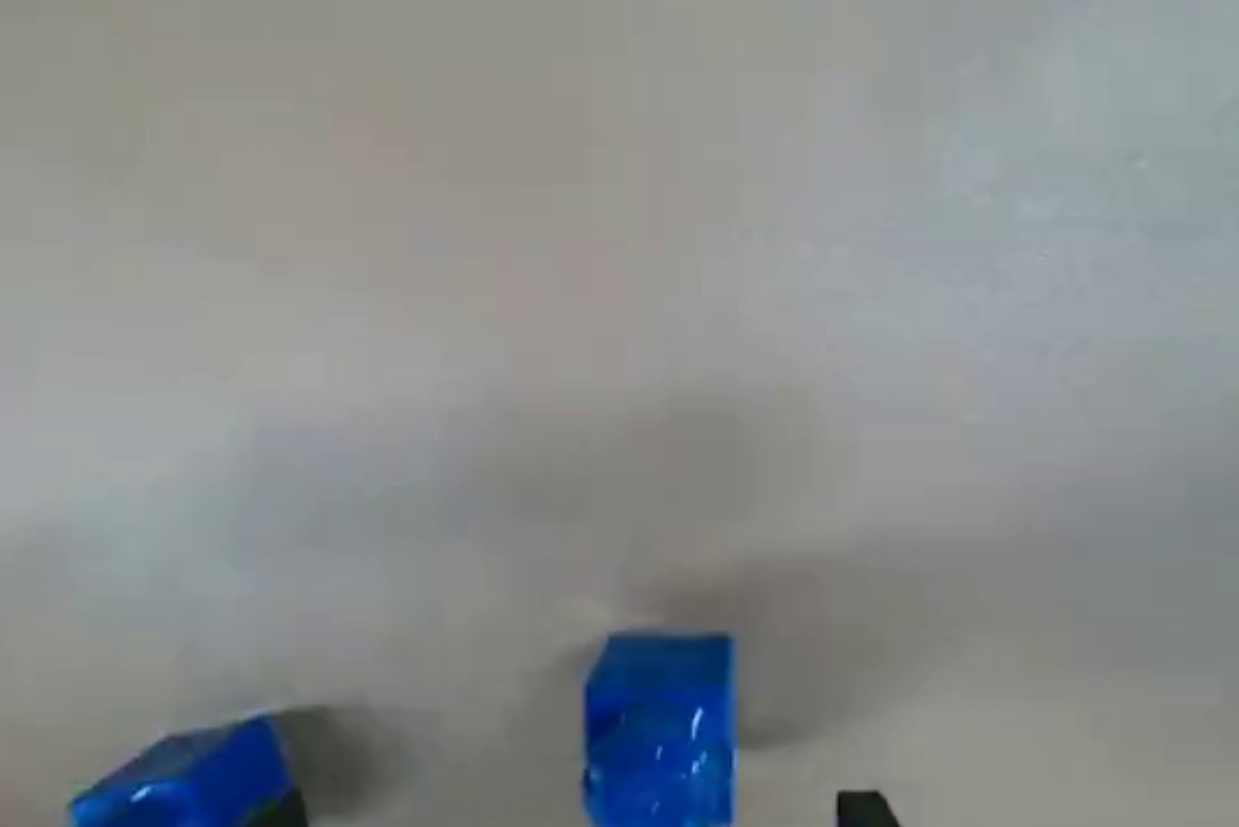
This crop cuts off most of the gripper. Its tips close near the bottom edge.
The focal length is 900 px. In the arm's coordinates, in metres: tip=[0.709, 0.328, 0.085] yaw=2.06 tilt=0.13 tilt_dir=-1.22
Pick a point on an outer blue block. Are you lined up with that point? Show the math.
Outer blue block: pixel (658, 740)
Going straight down, the gripper lands at: (606, 742)
Offset right in the image ≈ 0.011 m
Offset up in the image ≈ 0.001 m
Image right, in the arm's axes = (cos(yaw), sin(yaw)) = (cos(2.06), sin(2.06)) = (-0.470, 0.883)
Image up, in the arm's axes = (-sin(yaw), cos(yaw)) = (-0.883, -0.470)
Move = offset right × image right + offset up × image up = 0.011 × (-0.470, 0.883) + 0.001 × (-0.883, -0.470) = (-0.006, 0.009) m
Goal = tip + move = (0.709, 0.328) + (-0.006, 0.009) = (0.703, 0.337) m
Length of the move = √((-0.006)² + 0.009²) = 0.011 m
Lined up (within 0.02 m)? 0.011 < 0.02, so yes
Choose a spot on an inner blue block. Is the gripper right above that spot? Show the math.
Inner blue block: pixel (165, 818)
Going straight down, the gripper lands at: (606, 742)
Offset right in the image ≈ -0.101 m
Offset up in the image ≈ -0.024 m
Image right, in the arm's axes = (cos(yaw), sin(yaw)) = (cos(2.06), sin(2.06)) = (-0.470, 0.883)
Image up, in the arm's axes = (-sin(yaw), cos(yaw)) = (-0.883, -0.470)
Move = offset right × image right + offset up × image up = -0.101 × (-0.470, 0.883) + (-0.024) × (-0.883, -0.470) = (0.069, -0.078) m
Goal = tip + move = (0.709, 0.328) + (0.069, -0.078) = (0.778, 0.250) m
Length of the move = √(0.069² + (-0.078)²) = 0.104 m
Lined up (within 0.02 m)? 0.104 ≥ 0.02, so no
